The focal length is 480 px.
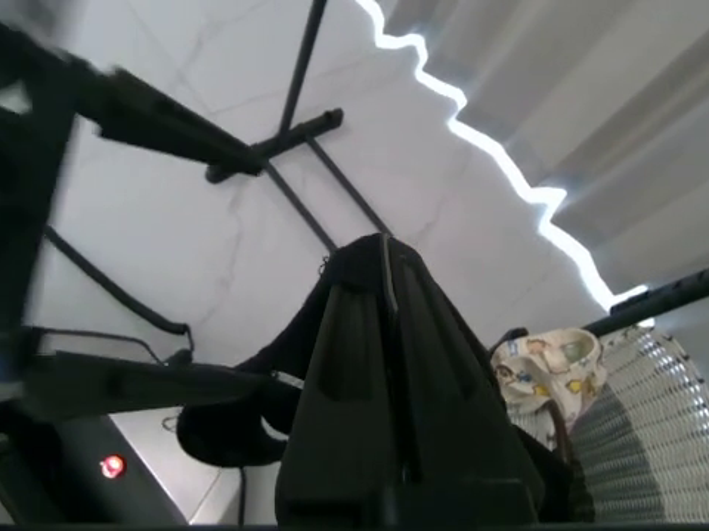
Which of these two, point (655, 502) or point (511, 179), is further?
point (511, 179)

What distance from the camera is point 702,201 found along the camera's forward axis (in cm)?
102.1

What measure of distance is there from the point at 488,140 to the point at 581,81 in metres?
0.30

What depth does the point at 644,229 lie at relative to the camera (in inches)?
45.13

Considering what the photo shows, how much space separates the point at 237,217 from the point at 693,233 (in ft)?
3.33

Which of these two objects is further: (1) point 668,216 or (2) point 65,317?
(1) point 668,216

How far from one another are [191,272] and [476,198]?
2.510ft

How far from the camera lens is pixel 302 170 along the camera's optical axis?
1175mm

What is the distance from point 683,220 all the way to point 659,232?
60mm

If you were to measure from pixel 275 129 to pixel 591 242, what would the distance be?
2.864ft

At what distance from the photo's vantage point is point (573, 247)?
4.271ft

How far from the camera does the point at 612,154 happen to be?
1.13m

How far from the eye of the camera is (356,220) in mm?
1169

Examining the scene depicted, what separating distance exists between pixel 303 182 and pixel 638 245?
0.83 meters

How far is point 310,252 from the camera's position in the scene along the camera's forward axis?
43.16 inches

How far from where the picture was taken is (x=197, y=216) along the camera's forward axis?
3.411 ft

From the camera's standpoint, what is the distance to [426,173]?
4.211ft

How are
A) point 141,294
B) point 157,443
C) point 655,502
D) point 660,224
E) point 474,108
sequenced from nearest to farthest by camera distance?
1. point 157,443
2. point 655,502
3. point 141,294
4. point 660,224
5. point 474,108

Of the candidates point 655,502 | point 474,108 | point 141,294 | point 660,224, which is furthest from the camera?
point 474,108

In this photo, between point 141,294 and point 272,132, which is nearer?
point 141,294

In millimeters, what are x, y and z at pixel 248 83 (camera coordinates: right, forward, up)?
(-274, 1220, 473)

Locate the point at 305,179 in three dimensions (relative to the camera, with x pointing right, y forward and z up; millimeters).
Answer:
(-122, 1169, 213)

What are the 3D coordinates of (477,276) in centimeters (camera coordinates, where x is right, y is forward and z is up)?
(31.0, 121.3, -2.7)
